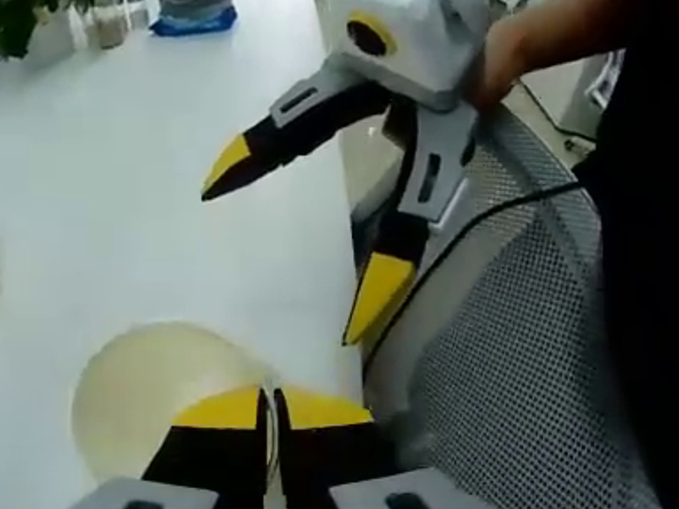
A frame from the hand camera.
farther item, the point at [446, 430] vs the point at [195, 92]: the point at [195, 92]
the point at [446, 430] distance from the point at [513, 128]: 21.6 cm
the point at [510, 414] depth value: 20.6 cm
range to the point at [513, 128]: 24.0 cm
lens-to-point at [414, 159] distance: 18.4 cm
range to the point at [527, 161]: 23.1 cm
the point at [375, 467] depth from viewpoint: 6.9 cm
